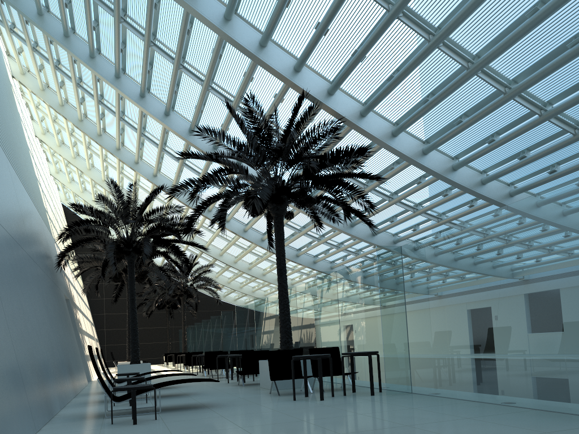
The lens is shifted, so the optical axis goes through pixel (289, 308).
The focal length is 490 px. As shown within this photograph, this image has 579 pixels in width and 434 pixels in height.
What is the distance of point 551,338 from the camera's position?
589 centimetres

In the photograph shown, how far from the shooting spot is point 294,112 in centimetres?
1129

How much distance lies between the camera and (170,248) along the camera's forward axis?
16.3 metres

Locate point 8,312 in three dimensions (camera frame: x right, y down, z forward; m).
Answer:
(-3.87, 0.06, 6.78)

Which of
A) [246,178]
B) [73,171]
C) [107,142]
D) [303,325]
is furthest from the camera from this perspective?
[73,171]

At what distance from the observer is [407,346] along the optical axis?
28.8ft

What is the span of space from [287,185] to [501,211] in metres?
6.00

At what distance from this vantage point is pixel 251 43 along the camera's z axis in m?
11.4

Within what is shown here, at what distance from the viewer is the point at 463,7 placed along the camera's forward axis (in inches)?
335

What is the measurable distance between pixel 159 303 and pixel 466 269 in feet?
99.4

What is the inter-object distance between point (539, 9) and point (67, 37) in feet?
46.8

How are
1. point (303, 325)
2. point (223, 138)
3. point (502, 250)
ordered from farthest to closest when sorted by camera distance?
point (303, 325), point (223, 138), point (502, 250)

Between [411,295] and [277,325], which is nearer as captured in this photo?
[411,295]

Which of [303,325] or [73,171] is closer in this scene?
[303,325]

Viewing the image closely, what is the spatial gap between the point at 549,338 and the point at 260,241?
61.9ft

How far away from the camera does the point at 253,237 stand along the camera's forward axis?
23.8 meters

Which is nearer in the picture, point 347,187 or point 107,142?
point 347,187

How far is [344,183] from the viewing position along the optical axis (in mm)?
12194

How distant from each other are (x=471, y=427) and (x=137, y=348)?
500 inches

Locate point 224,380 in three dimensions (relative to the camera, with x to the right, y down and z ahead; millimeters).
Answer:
(-2037, 2227, 15379)

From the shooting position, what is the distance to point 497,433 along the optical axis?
15.8 feet

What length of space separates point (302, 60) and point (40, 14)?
32.9 feet

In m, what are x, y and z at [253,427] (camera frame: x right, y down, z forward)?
(-0.44, 1.45, 6.00)
